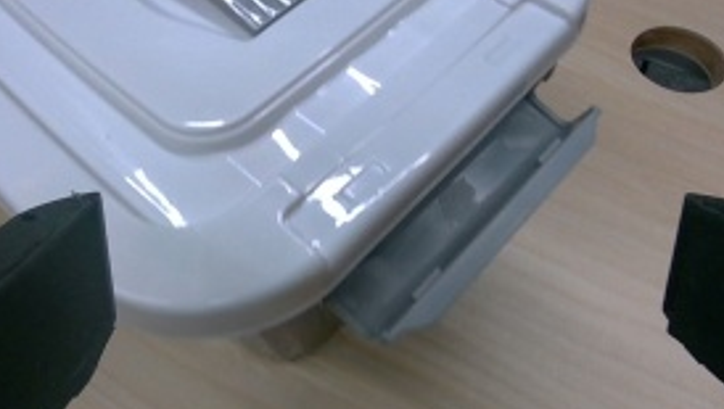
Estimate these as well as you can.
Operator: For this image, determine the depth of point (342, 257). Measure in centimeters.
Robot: 12.3 centimeters
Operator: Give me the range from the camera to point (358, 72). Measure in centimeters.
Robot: 14.9 centimeters
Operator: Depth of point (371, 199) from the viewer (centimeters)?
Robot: 12.8 centimeters
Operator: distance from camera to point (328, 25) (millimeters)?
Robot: 153 millimeters
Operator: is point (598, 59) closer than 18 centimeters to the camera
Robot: No
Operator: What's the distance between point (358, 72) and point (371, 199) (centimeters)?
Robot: 4.0 centimeters
